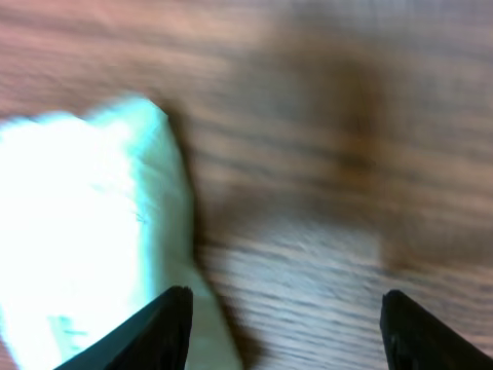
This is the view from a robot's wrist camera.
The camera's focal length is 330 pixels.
From the fingertips, the distance to the crinkled plastic bag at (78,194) comes to 74 mm.
